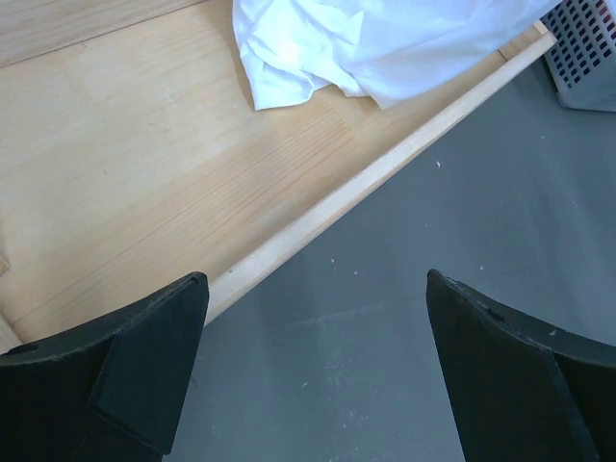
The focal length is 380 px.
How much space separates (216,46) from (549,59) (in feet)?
1.341

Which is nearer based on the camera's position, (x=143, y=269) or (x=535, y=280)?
(x=143, y=269)

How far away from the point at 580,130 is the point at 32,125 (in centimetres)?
56.8

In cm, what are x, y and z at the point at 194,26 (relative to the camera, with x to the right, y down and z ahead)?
(-9.9, -17.2, 31.2)

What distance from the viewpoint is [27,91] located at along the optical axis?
0.822 ft

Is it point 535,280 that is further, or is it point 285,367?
point 535,280

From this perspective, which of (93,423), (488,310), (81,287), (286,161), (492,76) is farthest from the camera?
(492,76)

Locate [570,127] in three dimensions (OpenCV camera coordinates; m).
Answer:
(0.318, -0.129, 0.459)

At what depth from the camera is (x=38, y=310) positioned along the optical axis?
0.216m

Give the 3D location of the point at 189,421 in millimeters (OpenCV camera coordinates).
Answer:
(-76, 116, 229)

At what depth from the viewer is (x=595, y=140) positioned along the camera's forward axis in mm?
469

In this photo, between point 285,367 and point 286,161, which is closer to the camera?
point 285,367

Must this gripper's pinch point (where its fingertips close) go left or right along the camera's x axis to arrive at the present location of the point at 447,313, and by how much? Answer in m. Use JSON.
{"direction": "right", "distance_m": 0.043}

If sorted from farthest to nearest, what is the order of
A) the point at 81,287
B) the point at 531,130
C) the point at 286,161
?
1. the point at 531,130
2. the point at 286,161
3. the point at 81,287

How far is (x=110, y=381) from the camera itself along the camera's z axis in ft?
0.264

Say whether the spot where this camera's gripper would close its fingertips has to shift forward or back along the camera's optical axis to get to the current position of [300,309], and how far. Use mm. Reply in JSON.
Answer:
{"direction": "forward", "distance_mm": 126}

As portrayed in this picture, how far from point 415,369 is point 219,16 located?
1.102 ft

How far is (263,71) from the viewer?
0.309m

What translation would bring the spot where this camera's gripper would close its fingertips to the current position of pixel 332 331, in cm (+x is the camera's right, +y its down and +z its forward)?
(1.4, 5.5, 12.9)

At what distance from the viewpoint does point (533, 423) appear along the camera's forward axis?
75mm

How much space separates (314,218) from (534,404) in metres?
0.180

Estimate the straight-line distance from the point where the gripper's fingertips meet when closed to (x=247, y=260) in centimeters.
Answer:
8.0

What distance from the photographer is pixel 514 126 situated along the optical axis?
424 millimetres

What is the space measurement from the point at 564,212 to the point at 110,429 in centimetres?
46.2

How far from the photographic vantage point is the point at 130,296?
235 mm

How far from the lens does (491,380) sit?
3.65 inches

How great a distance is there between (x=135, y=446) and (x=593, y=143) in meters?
0.567
